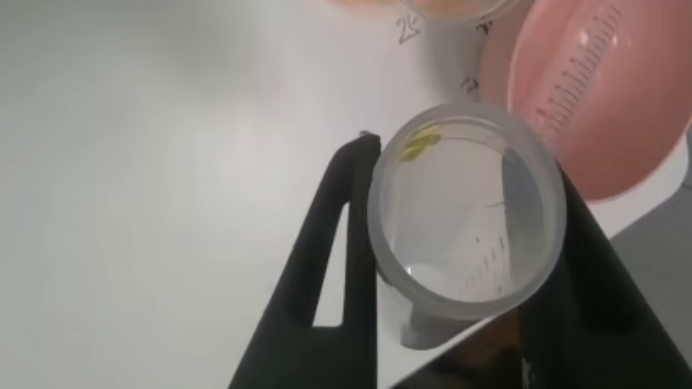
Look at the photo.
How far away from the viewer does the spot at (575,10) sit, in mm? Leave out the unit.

327

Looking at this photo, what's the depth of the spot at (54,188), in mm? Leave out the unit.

283

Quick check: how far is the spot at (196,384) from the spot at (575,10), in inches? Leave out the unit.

13.0

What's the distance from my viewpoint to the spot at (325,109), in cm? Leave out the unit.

31.7

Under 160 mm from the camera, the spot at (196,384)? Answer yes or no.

No

